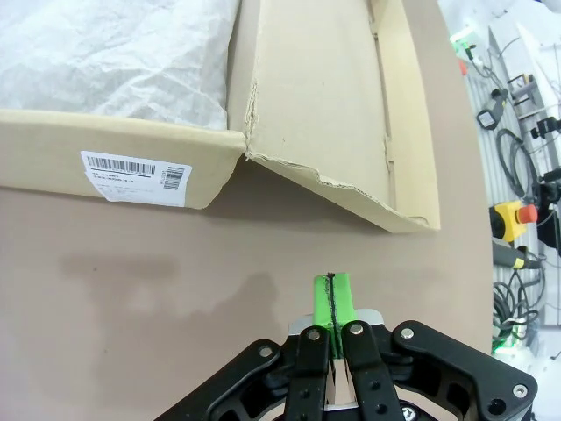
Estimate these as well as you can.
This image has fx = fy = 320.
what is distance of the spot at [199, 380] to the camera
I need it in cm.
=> 19.9 cm from the camera.
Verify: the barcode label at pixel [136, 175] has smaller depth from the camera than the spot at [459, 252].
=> Yes.
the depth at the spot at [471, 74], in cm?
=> 66.6 cm.
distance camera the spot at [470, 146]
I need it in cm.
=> Approximately 37.8 cm.
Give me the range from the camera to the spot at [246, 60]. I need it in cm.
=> I'd say 13.9 cm.
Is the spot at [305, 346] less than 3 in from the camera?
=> No.
